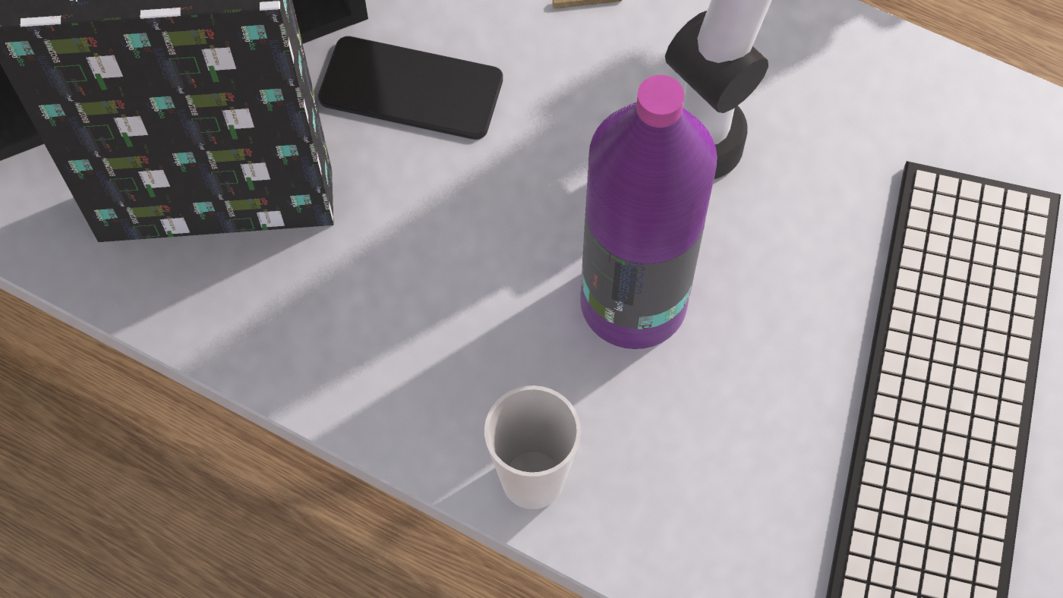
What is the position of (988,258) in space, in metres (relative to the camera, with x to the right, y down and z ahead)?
(0.373, -0.033, 1.296)

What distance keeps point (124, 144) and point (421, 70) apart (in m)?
0.30

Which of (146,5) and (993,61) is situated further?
(993,61)

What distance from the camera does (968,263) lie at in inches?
50.94

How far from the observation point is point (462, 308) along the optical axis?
1.30 metres

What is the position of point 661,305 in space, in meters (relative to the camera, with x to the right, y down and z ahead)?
(0.099, 0.005, 1.212)

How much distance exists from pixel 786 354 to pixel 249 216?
1.484 ft

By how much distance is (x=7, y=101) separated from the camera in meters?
1.36

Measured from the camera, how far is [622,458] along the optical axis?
124.2 cm

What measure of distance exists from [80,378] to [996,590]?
119.2 cm

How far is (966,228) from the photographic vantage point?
51.48 inches

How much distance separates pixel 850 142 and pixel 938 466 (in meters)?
0.30

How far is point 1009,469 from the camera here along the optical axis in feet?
4.01

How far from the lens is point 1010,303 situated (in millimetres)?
1279

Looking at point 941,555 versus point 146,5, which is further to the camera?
point 941,555

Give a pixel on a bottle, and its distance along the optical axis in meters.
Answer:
[645, 216], 1.076 meters

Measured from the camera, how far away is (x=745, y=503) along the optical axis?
1.23 m

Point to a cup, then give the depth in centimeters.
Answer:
(532, 443), 122.7 centimeters
